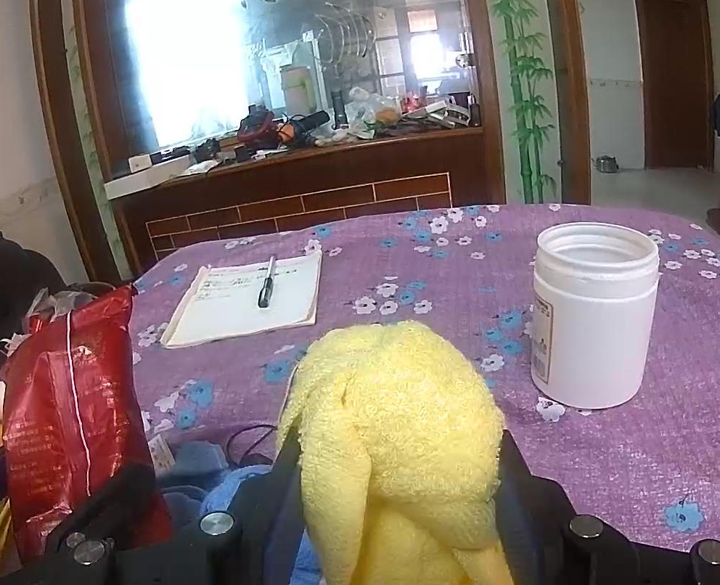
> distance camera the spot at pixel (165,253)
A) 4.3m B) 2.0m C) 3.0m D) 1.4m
D
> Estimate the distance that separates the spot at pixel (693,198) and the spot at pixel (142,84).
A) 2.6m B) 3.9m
B
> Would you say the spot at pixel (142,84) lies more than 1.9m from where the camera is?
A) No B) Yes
A
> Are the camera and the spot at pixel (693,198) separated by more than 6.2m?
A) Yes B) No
B
